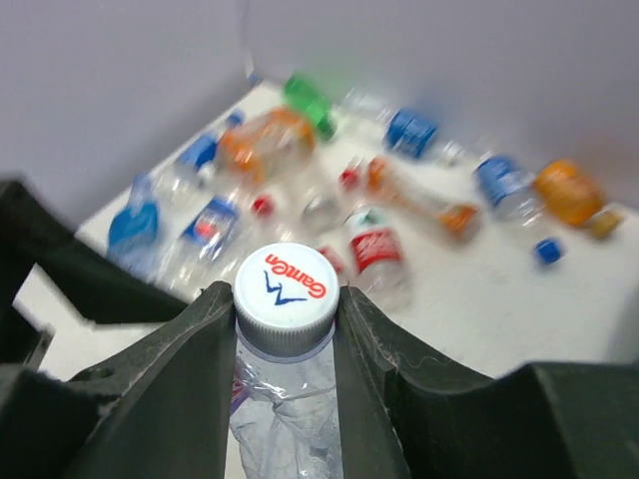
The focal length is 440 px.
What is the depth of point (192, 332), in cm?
9.6
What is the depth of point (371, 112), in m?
0.74
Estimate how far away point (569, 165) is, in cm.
60.2
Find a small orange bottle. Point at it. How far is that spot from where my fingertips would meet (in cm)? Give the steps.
Where the fingertips would meet: at (284, 292), depth ≈ 14.9 cm
Small orange bottle: at (571, 194), depth ≈ 57.6 cm
Ahead = object depth − fingertip depth = 57.6 − 14.9 = 42.7 cm
Right of the fingertips ≈ 37.6 cm
Down from the fingertips ≈ -7.8 cm
Distance = √(ahead² + right² + down²) = √(42.7² + 37.6² + (-7.8)²) = 57.4 cm
